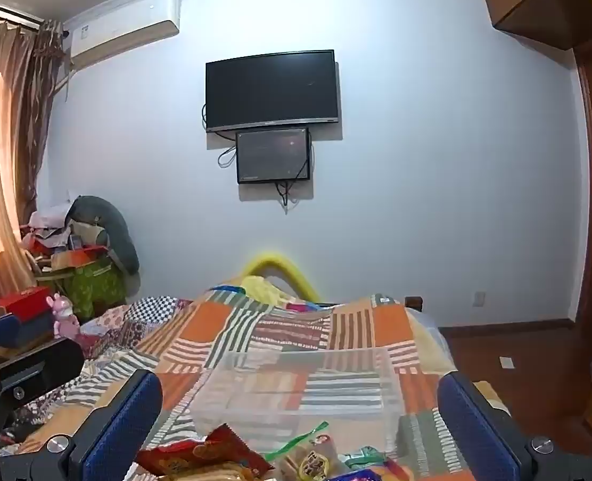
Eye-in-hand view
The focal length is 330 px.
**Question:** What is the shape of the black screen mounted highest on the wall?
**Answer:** Rectangular

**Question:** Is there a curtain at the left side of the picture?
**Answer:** Yes, there is.

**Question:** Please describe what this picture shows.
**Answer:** The picture shows a bedroom with a patchwork-patterned bed bearing a clear plastic container and several packaged items, viewed between two gripper fingers, with screens mounted on the far wall.

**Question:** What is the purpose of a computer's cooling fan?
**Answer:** It moves air to carry heat away from the internal components.

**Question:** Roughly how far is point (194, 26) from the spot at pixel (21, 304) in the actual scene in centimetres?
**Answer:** It's about 180.4 centimeters.

